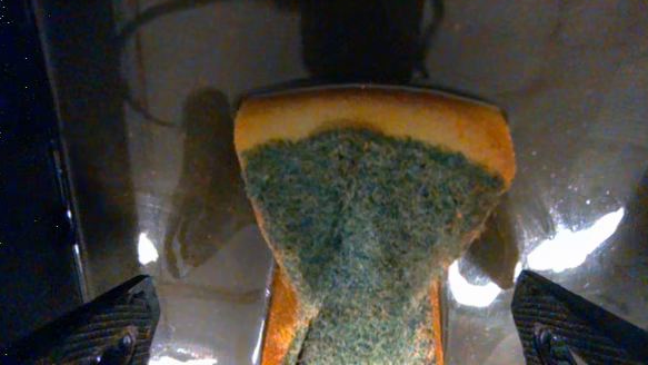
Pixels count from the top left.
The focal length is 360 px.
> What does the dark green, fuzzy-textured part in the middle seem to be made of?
rough scouring-pad fibre
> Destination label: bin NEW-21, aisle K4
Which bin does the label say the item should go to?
NEW-21
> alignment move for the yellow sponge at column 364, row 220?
Right by 0.7 cm, up by 2.8 cm
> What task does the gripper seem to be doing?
It seems to be handling a sponge, perhaps to pick it up or scrub the shiny surface.
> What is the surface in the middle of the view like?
dark, shiny and reflective
